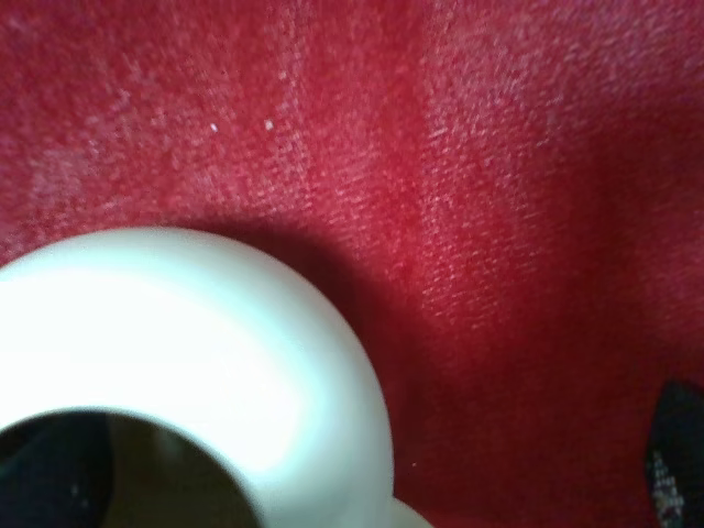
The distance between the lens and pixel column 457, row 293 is 160 mm.
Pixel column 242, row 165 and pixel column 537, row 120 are 69 mm apart.
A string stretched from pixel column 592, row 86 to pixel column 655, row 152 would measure 22 mm.
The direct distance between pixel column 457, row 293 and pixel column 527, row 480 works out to 52 mm.
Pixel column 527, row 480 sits 170 mm from the camera.
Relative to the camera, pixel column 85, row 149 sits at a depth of 146 mm.
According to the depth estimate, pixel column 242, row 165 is 150 mm from the camera.
